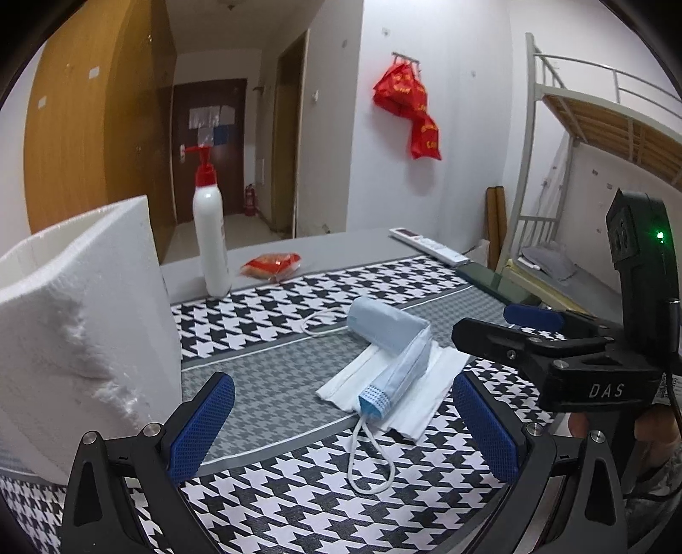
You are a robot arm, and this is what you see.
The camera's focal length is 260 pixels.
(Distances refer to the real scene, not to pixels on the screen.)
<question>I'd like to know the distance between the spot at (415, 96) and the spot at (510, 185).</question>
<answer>About 1.406 metres.</answer>
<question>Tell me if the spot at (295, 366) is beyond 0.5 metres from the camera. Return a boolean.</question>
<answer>False</answer>
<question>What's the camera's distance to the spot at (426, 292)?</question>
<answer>About 0.376 metres.</answer>
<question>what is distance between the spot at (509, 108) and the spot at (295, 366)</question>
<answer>About 2.653 metres.</answer>
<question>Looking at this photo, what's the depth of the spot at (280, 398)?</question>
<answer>About 0.208 metres.</answer>
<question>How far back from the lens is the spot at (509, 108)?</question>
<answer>About 1.525 metres.</answer>
